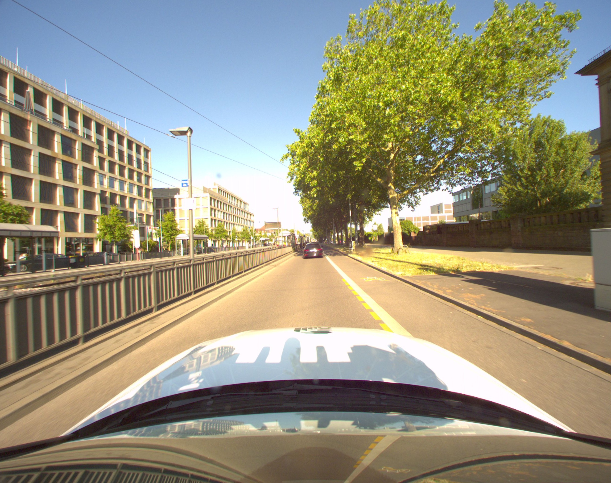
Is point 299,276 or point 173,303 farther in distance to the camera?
point 299,276

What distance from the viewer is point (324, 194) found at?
22609 mm

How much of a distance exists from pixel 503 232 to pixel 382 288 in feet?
55.5

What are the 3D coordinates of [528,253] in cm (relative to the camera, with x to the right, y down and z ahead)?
(1302, 76, 1363)

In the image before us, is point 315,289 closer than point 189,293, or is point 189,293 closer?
point 189,293

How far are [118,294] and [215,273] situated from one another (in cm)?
368

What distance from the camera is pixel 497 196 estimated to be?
30.6 meters

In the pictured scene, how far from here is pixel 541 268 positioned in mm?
8474

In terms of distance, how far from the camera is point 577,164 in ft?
80.4

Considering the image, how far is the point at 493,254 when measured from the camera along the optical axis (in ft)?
46.2

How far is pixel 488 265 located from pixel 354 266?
6093 millimetres

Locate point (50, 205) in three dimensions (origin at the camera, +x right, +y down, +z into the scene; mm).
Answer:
(-35600, -4666, 31409)

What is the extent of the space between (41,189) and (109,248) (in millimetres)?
24854

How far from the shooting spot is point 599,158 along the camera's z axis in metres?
11.7

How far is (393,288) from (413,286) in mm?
681

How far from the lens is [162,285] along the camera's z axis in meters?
4.86

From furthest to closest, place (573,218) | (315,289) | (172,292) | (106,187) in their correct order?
(106,187)
(573,218)
(315,289)
(172,292)

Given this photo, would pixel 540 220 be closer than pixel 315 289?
No

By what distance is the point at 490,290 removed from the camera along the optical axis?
5.95 metres

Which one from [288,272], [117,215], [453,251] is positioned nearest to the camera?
[288,272]

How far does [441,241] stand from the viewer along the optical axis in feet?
88.8

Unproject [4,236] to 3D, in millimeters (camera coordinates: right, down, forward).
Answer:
(-16173, -171, 12110)

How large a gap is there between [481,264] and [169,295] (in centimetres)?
1185
